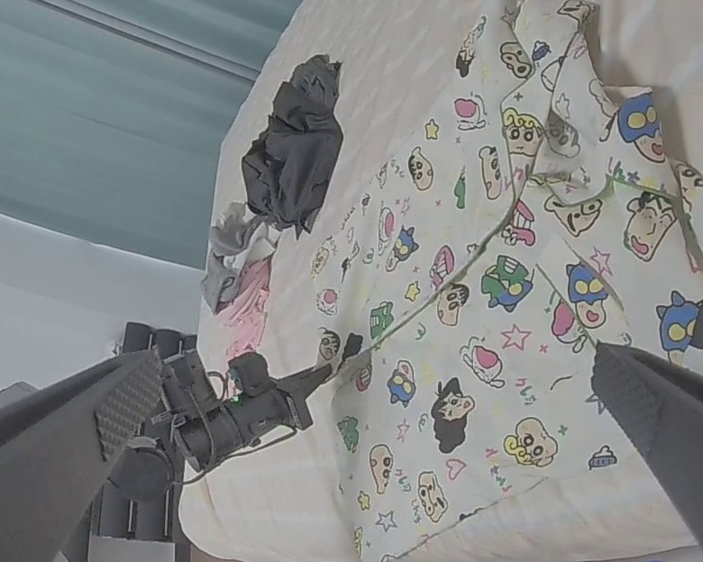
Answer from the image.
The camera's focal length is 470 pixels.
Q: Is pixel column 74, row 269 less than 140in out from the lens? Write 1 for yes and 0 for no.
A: 1
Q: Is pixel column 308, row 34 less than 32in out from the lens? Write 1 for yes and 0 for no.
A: 0
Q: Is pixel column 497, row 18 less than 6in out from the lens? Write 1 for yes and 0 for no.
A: 0
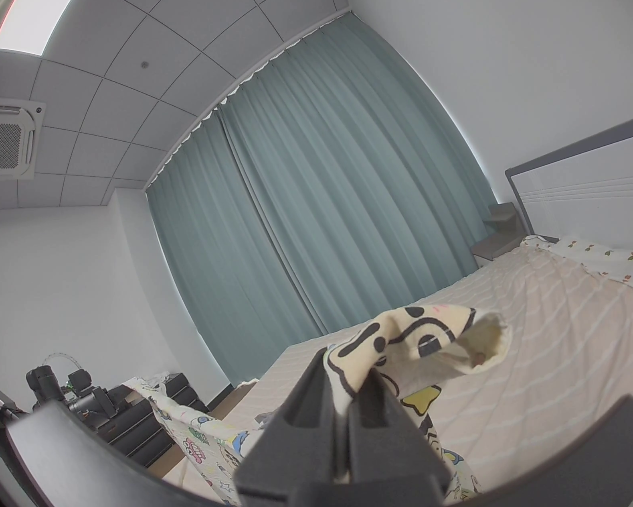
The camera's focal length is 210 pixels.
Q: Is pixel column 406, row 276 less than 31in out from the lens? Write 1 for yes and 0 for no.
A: 0
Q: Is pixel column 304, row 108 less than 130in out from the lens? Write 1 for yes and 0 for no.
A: 1
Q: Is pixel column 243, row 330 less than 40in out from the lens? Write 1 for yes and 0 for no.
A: 0
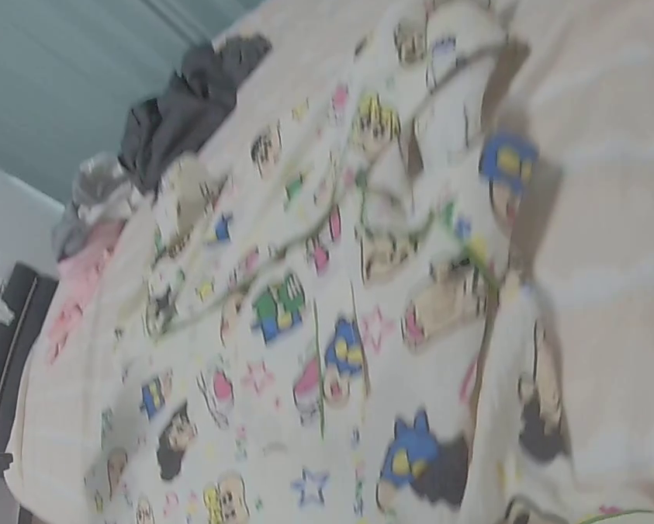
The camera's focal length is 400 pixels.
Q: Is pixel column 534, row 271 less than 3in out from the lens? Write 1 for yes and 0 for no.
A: 0
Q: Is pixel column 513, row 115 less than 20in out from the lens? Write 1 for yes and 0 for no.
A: 1
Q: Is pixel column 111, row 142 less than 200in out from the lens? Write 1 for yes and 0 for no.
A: 1
